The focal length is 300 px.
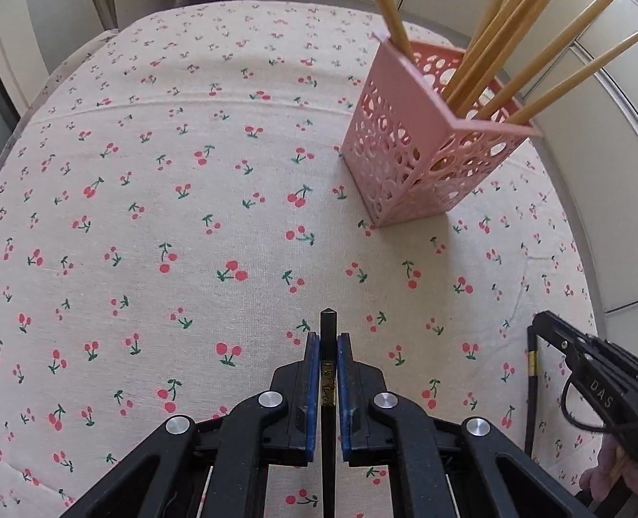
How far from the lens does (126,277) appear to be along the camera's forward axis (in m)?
0.146

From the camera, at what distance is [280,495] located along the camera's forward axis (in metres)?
0.120

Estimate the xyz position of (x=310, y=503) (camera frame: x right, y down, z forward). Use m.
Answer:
(-0.006, 0.133, 0.121)

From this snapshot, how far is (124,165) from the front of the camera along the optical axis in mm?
171

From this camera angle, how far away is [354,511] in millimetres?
122

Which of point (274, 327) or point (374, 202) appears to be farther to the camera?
point (374, 202)

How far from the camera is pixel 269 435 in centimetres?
6.5

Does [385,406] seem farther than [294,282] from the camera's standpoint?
No

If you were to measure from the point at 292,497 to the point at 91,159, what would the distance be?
26.2cm

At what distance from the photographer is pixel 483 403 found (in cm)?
15.9

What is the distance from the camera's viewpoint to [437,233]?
0.199 m

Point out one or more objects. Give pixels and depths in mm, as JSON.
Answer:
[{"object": "pink perforated holder", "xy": [426, 157], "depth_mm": 125}, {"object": "bench", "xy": [137, 244], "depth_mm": 154}, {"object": "black chopstick", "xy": [327, 461], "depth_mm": 108}]

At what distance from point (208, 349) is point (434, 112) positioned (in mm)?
156

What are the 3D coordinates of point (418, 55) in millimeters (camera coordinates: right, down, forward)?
(56, -117, 134)

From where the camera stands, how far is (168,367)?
0.134 m

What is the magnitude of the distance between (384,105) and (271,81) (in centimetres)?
13.3

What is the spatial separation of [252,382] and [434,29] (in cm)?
130.2

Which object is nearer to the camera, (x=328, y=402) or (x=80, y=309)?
(x=328, y=402)
